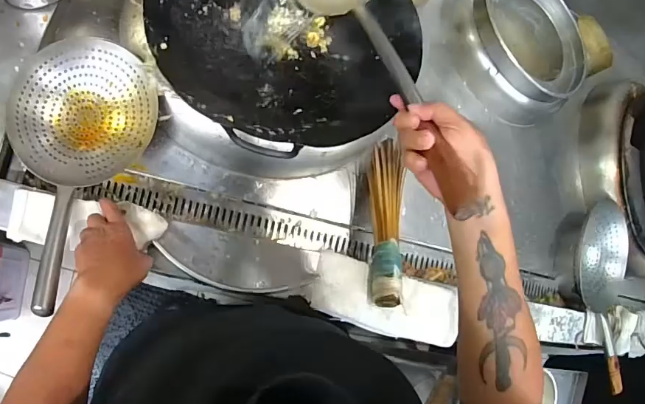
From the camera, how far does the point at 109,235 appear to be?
52.1 centimetres

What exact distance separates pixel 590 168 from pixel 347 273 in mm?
816

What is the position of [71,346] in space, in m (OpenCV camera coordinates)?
(-0.263, 0.160, 0.416)

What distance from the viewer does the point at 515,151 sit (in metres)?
0.99

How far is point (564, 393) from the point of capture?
2.959 ft

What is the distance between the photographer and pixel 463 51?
0.94m

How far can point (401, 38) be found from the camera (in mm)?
705

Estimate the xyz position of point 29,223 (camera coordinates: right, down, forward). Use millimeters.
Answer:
(-427, 33, 564)

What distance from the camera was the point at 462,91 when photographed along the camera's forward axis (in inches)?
37.98

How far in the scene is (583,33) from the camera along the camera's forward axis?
3.293ft

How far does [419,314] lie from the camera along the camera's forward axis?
0.72 metres

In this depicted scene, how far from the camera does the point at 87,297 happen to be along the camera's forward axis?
450mm

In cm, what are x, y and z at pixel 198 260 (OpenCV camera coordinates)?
(-17.5, 8.4, 62.7)

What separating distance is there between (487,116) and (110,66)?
0.79 m
